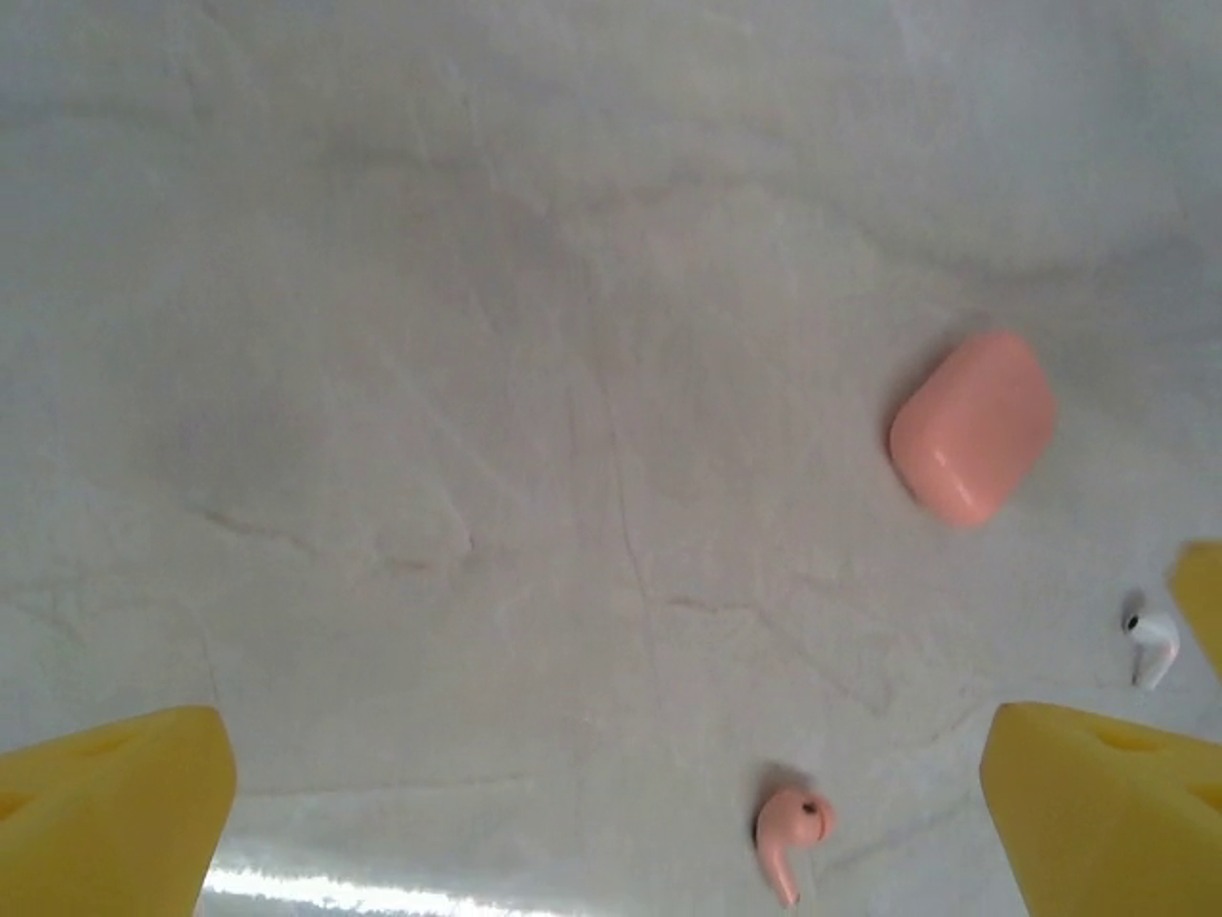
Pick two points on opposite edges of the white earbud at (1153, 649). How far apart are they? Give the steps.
Actual size ≈ 2.8 cm
Opposite edges: (1148, 613), (1158, 683)
Apparent size = √((1158 - 1148)² + (683 - 613)²) = 71 px
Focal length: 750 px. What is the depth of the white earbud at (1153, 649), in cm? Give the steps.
Depth = focal length × actual size / apparent size = 750 × 2.8 / 71 = 29.6 cm
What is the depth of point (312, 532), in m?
0.157
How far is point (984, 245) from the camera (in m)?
0.249
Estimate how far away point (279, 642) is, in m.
0.154
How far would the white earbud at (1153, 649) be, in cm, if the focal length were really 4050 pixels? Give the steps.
Depth = focal length × actual size / apparent size = 4050 × 2.8 / 71 = 159.7 cm
